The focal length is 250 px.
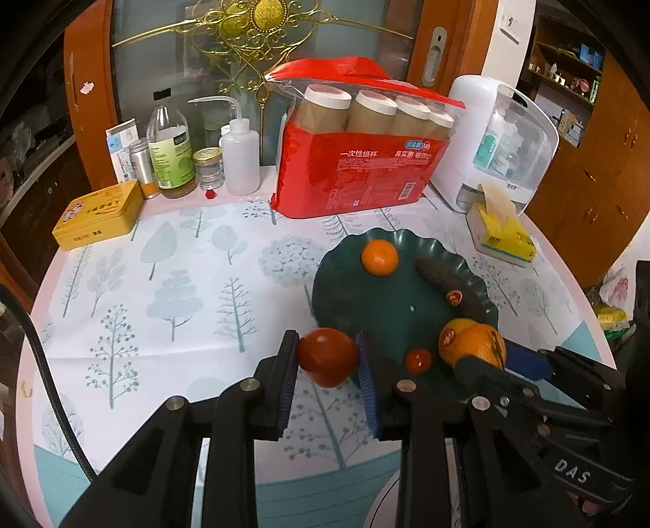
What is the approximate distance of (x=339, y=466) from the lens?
6.79 inches

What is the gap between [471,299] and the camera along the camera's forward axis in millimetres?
266

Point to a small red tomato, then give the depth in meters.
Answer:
(419, 360), 0.220 meters

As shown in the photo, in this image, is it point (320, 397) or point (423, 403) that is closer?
point (423, 403)

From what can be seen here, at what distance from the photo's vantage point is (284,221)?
361 mm

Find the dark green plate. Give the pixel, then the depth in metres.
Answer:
(345, 293), 0.283 metres

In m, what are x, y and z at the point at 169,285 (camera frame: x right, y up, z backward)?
(-0.189, -0.013, -0.264)

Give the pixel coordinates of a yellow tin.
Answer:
(100, 213)

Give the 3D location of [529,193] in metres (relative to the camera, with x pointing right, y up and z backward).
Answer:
(0.456, 0.181, -0.390)

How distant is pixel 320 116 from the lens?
0.763 feet

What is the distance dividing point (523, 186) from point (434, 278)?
0.349 meters

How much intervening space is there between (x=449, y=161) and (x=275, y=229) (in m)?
0.353

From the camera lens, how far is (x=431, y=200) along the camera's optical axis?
0.464 meters

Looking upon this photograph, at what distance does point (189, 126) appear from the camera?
0.374m

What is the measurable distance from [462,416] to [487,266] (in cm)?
38.6

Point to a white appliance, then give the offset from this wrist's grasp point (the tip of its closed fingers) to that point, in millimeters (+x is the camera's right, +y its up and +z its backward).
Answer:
(500, 146), offset (380, 311, -253)

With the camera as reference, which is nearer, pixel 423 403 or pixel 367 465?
pixel 423 403

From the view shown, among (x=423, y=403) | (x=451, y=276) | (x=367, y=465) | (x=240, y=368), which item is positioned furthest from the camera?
(x=451, y=276)

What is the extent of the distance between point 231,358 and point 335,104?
28.6 cm

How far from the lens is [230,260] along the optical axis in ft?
0.989

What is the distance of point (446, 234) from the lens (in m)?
0.396

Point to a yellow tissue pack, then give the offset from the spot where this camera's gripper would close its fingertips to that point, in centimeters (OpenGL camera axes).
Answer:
(504, 238), offset (31.3, 9.9, -21.7)
